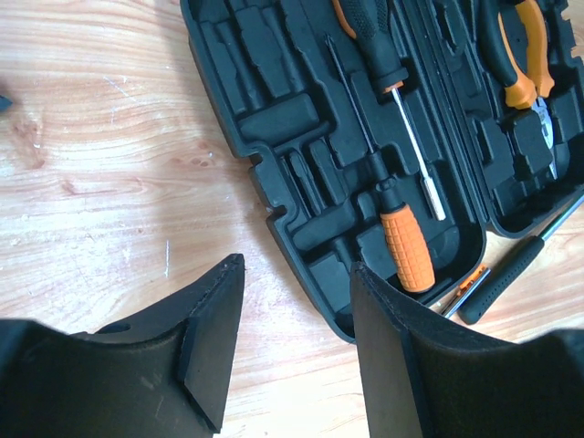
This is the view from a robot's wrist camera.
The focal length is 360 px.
Q1. does the point at (368,401) exceed 200 millimetres in distance from the camera
Write 1 for yes and 0 for no.
A1. 0

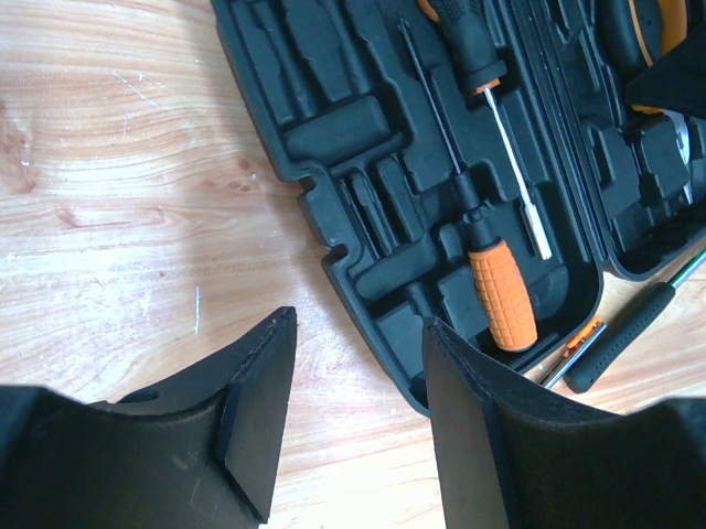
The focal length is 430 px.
Q2. does the point at (44,228) exceed 80 millimetres in distance from the camera
Write 1 for yes and 0 for no.
A2. 1

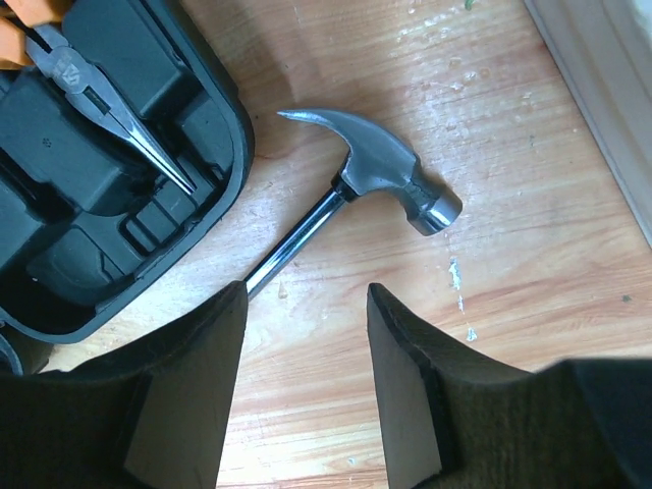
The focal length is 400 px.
Q3. does the point at (396,215) exceed 330 millimetres in distance from the camera
Write 1 for yes and 0 for no.
A3. 0

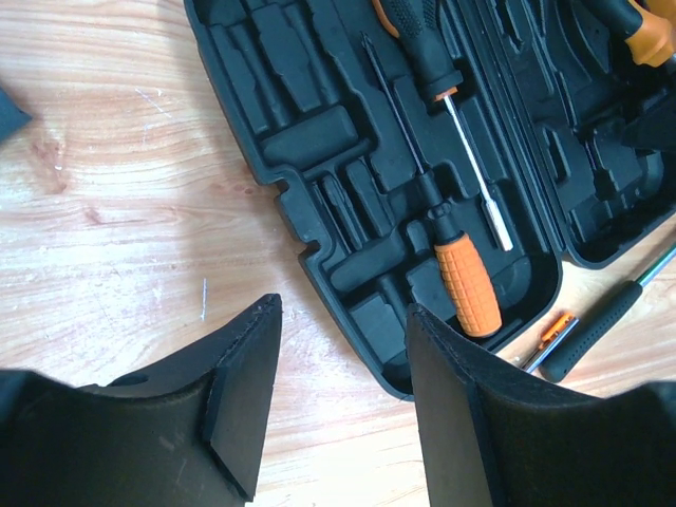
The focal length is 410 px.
Q4. does the point at (584,42) exceed 590 millimetres in distance from the camera
Write 1 for yes and 0 for no.
A4. 0

